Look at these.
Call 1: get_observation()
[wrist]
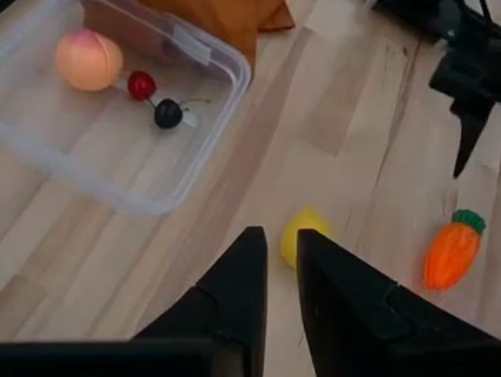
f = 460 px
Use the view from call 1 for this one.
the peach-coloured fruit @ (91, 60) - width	52 mm.
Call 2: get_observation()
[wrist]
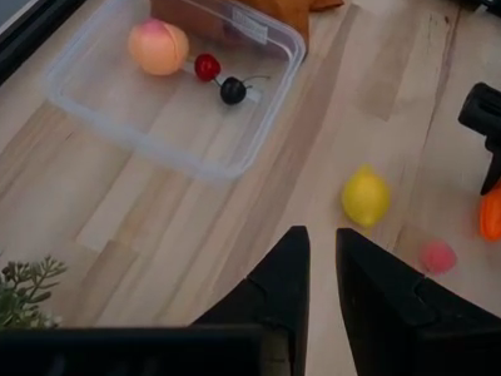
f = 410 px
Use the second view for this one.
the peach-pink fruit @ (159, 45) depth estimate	355 mm.
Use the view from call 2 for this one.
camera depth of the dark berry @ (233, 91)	386 mm.
